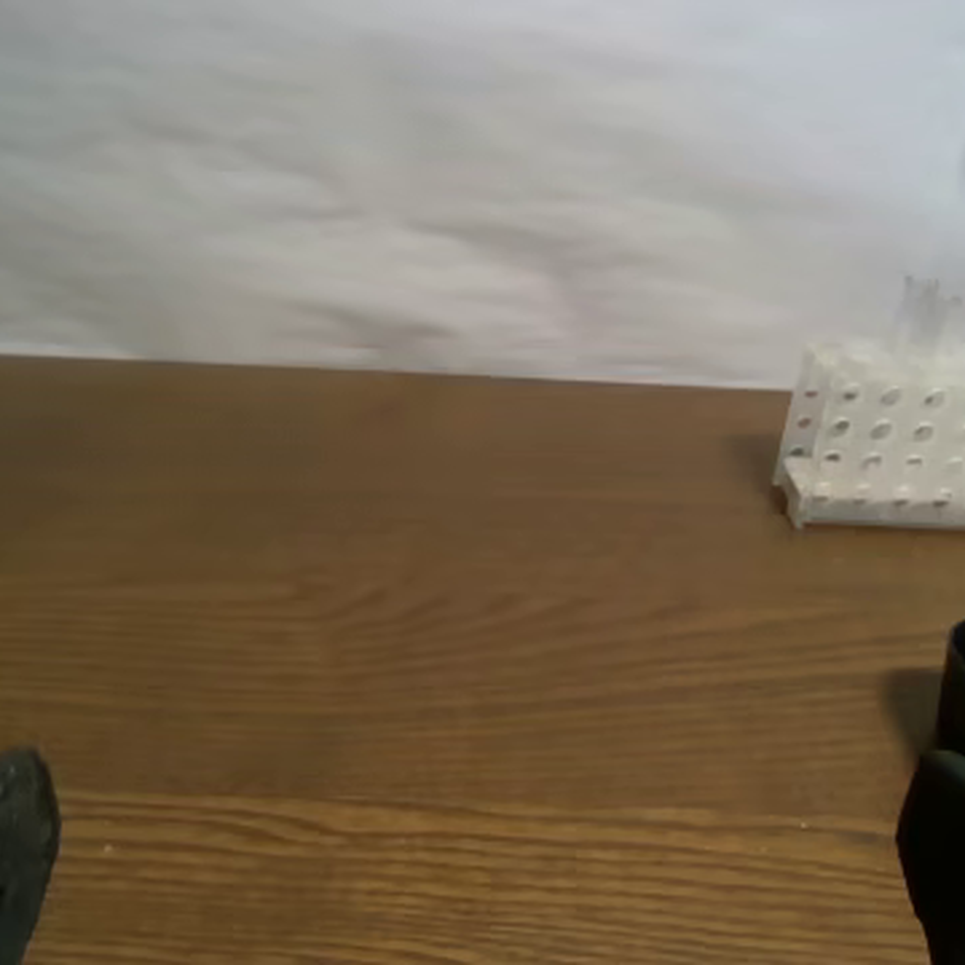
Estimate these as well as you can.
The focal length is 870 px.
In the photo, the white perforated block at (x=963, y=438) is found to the right of the gripper.
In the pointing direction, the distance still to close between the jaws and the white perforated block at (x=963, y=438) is 0.353 metres.
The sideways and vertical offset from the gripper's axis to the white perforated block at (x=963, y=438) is 0.230 metres to the right and 0.103 metres down.
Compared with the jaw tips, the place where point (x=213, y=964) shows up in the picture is lower.
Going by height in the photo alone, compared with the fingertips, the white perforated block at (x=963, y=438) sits higher.
